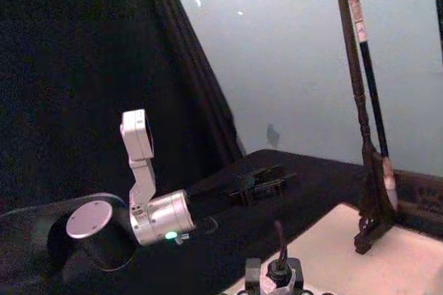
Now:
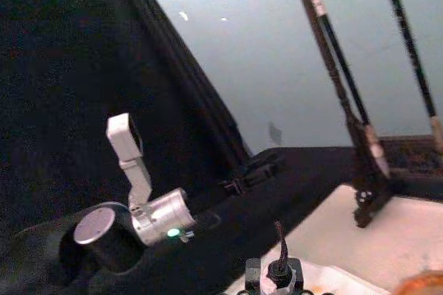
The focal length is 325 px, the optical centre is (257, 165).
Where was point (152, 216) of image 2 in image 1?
[152, 216]
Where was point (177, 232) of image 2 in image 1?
[175, 235]
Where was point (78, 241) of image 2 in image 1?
[71, 235]
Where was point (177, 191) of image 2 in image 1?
[180, 193]
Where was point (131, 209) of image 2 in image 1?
[132, 207]
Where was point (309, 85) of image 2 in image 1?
[319, 96]
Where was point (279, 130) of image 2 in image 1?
[278, 133]
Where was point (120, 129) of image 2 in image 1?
[136, 127]
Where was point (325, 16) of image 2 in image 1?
[365, 43]
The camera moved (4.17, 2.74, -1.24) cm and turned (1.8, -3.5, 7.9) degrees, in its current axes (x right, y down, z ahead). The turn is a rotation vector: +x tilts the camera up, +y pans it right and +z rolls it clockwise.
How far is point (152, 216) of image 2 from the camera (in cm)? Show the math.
Same point in image 1: (152, 216)
Lens distortion: small
Corrected for the turn = (152, 216) rotated by (-1.8, 3.5, -7.9) degrees = (181, 238)
Disparity in x = 181 - 152 = 29 px
Pixels from centre = 181 - 257 = -76 px
Depth = (focal length * move right - pixels from centre * move ahead) / disparity = (325 * 4.17 - (-76) * (-1.24)) / 29 = (1355.25 - 94.24) / 29 = 1261.01 / 29 = 43.5 cm
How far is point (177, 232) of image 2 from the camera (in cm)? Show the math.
Same point in image 1: (175, 235)
Lens distortion: small
Corrected for the turn = (175, 235) rotated by (-1.8, 3.5, -7.9) degrees = (206, 254)
Disparity in x = 206 - 177 = 29 px
Pixels from centre = 206 - 257 = -51 px
Depth = (focal length * move right - pixels from centre * move ahead) / disparity = (325 * 4.17 - (-51) * (-1.24)) / 29 = (1355.25 - 63.24) / 29 = 1292.01 / 29 = 44.6 cm
